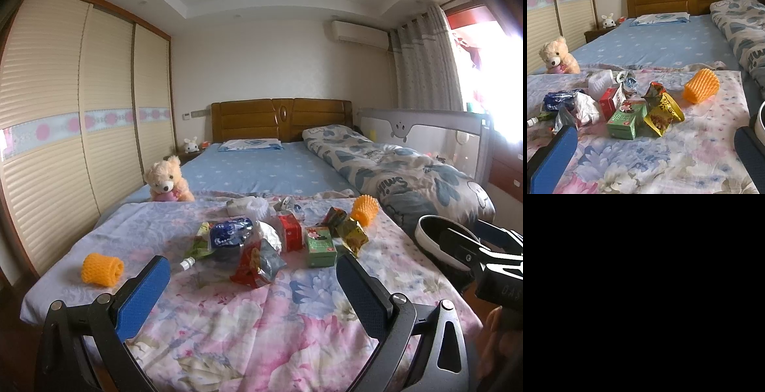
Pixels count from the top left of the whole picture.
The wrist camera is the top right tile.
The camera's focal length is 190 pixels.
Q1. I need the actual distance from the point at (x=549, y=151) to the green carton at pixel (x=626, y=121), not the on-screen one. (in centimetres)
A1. 25.6 centimetres

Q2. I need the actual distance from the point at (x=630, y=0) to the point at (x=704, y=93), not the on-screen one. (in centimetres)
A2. 235.6 centimetres

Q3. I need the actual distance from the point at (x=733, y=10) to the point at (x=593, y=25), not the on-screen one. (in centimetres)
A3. 200.4 centimetres

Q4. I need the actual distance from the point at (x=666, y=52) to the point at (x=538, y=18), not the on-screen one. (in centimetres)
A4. 151.7 centimetres

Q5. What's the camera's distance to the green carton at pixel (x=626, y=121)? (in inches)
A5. 13.2 inches

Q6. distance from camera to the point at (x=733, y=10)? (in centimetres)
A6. 165.1 centimetres

